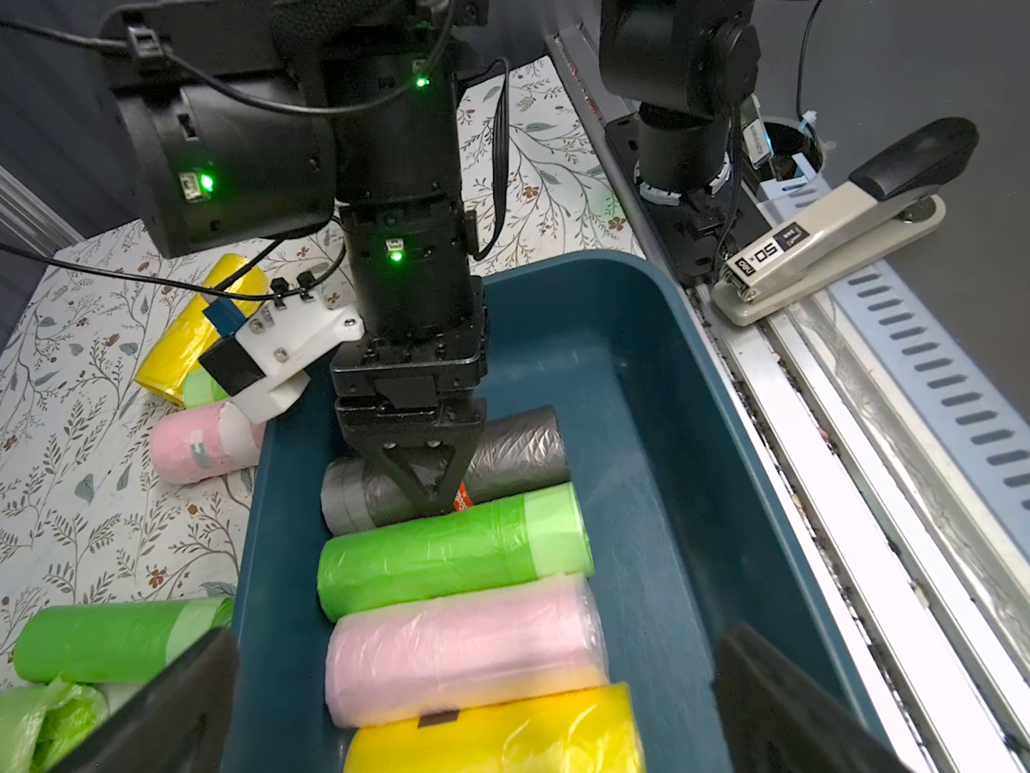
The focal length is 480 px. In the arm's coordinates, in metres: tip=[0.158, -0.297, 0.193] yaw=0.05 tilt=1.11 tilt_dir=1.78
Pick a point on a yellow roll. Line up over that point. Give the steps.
Yellow roll: at (555, 748)
Going straight down, the gripper lands at: (572, 696)
Gap right in the picture ~ -0.008 m
Gap up in the picture ~ -0.017 m
Picture right, in the arm's axes = (cos(yaw), sin(yaw)) = (cos(0.05), sin(0.05)) = (0.999, 0.050)
Picture up, in the arm's axes = (-sin(yaw), cos(yaw)) = (-0.050, 0.999)
Move = gap right * picture right + gap up * picture up = -0.008 * (0.999, 0.050) + (-0.017) * (-0.050, 0.999) = (-0.007, -0.017) m
New position = tip + move = (0.158, -0.297) + (-0.007, -0.017) = (0.151, -0.314) m
Distance to move = sqrt((-0.007)**2 + (-0.017)**2) = 0.018 m
Already lined up (within 0.02 m)? 0.018 < 0.02, so yes
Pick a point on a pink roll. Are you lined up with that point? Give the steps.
Pink roll: at (507, 643)
Going straight down, the gripper lands at: (572, 696)
Gap right in the picture ~ -0.024 m
Gap up in the picture ~ 0.017 m
Picture right, in the arm's axes = (cos(yaw), sin(yaw)) = (cos(0.05), sin(0.05)) = (0.999, 0.050)
Picture up, in the arm's axes = (-sin(yaw), cos(yaw)) = (-0.050, 0.999)
Move = gap right * picture right + gap up * picture up = -0.024 * (0.999, 0.050) + 0.017 * (-0.050, 0.999) = (-0.025, 0.016) m
New position = tip + move = (0.158, -0.297) + (-0.025, 0.016) = (0.133, -0.281) m
Distance to move = sqrt((-0.025)**2 + 0.016**2) = 0.030 m
Lined up (within 0.02 m)? 0.030 >= 0.02, so no
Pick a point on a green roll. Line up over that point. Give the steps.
Green roll: at (517, 539)
Going straight down, the gripper lands at: (572, 696)
Gap right in the picture ~ -0.019 m
Gap up in the picture ~ 0.062 m
Picture right, in the arm's axes = (cos(yaw), sin(yaw)) = (cos(0.05), sin(0.05)) = (0.999, 0.050)
Picture up, in the arm's axes = (-sin(yaw), cos(yaw)) = (-0.050, 0.999)
Move = gap right * picture right + gap up * picture up = -0.019 * (0.999, 0.050) + 0.062 * (-0.050, 0.999) = (-0.022, 0.061) m
New position = tip + move = (0.158, -0.297) + (-0.022, 0.061) = (0.136, -0.236) m
Distance to move = sqrt((-0.022)**2 + 0.061**2) = 0.065 m
Already lined up (within 0.02 m)? 0.065 >= 0.02, so no
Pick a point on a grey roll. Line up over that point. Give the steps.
Grey roll: at (517, 458)
Going straight down, the gripper lands at: (572, 696)
Gap right in the picture ~ -0.018 m
Gap up in the picture ~ 0.105 m
Picture right, in the arm's axes = (cos(yaw), sin(yaw)) = (cos(0.05), sin(0.05)) = (0.999, 0.050)
Picture up, in the arm's axes = (-sin(yaw), cos(yaw)) = (-0.050, 0.999)
Move = gap right * picture right + gap up * picture up = -0.018 * (0.999, 0.050) + 0.105 * (-0.050, 0.999) = (-0.023, 0.104) m
New position = tip + move = (0.158, -0.297) + (-0.023, 0.104) = (0.135, -0.193) m
Distance to move = sqrt((-0.023)**2 + 0.104**2) = 0.107 m
Already lined up (within 0.02 m)? 0.107 >= 0.02, so no
